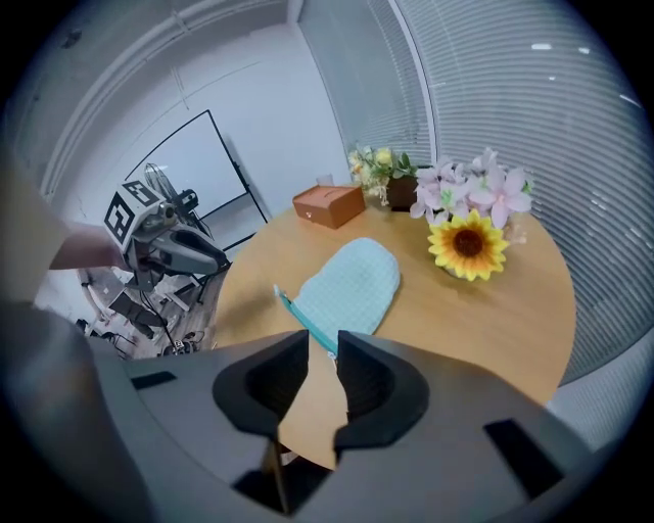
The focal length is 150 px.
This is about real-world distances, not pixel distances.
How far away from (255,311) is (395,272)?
0.954 feet

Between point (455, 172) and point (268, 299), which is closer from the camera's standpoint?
point (455, 172)

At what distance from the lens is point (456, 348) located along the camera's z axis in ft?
0.50

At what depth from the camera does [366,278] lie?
0.24 meters

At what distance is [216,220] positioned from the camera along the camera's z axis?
1639mm

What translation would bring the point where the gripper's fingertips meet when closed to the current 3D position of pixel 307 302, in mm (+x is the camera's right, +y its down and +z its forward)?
(-24, 23, 150)

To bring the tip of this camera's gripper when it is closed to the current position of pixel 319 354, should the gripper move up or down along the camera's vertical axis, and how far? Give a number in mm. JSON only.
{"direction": "down", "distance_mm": 92}

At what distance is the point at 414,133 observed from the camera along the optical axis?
0.64 metres

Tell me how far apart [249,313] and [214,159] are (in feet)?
5.43

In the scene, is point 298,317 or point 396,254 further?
point 396,254

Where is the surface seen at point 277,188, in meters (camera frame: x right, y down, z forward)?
(-0.571, -0.832, 1.705)

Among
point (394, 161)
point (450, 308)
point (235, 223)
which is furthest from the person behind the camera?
point (235, 223)

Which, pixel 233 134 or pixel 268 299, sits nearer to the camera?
pixel 268 299

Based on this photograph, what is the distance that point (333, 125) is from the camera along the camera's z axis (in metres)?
1.40

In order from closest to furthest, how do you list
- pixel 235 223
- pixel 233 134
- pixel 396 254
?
pixel 396 254, pixel 233 134, pixel 235 223

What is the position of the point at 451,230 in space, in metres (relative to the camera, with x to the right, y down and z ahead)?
(0.158, -0.035, 0.161)

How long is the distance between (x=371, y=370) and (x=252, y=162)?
1990 mm

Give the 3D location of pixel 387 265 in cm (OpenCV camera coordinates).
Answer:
(9.9, 1.1, 23.6)

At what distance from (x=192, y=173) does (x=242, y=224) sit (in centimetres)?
81.6

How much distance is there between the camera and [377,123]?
84.2 centimetres

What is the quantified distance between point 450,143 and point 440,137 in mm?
58

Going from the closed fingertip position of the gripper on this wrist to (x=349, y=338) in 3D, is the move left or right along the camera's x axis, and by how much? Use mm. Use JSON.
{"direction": "right", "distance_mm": 23}

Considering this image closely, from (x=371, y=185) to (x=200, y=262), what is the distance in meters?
0.42

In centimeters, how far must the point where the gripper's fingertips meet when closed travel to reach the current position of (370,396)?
5.6

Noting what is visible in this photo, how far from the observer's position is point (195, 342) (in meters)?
1.25

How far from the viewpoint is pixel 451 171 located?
0.17 meters

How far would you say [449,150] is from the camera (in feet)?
1.70
